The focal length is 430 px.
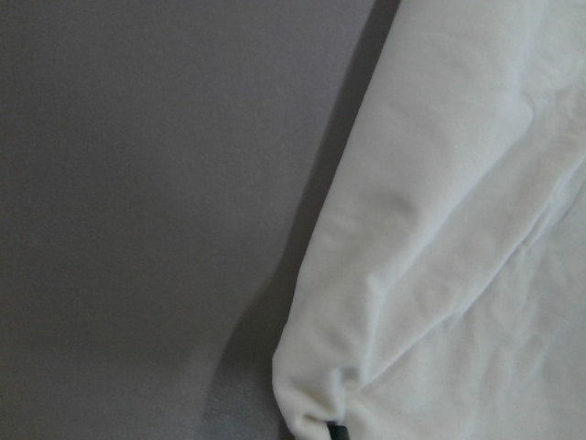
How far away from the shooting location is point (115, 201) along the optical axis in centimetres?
13.6

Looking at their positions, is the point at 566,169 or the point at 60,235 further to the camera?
the point at 566,169

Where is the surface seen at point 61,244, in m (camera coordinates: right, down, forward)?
(-0.071, 0.007, 0.131)

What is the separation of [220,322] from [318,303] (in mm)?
37

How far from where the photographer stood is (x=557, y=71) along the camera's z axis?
17.5cm

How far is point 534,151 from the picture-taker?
0.172 m

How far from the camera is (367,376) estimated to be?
0.477ft

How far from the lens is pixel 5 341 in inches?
5.03

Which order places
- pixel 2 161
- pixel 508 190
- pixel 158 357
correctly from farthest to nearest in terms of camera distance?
pixel 508 190 → pixel 158 357 → pixel 2 161

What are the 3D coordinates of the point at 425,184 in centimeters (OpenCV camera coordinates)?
(4.5, -1.3, 14.6)

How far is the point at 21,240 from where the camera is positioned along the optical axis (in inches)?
5.01

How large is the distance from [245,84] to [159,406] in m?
0.114

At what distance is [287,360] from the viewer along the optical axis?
13.6cm

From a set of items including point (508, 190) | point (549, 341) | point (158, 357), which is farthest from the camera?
point (549, 341)

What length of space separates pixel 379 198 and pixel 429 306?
0.046 m

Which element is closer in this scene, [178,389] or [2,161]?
[2,161]

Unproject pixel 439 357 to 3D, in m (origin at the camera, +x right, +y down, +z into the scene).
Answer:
(0.058, 0.053, 0.168)

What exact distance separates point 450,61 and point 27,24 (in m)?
0.136

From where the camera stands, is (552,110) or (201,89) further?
(552,110)

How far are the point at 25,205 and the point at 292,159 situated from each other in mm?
87

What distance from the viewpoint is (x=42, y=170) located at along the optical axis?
0.128 metres

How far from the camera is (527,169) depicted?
0.563ft

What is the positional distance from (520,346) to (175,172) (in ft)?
0.532
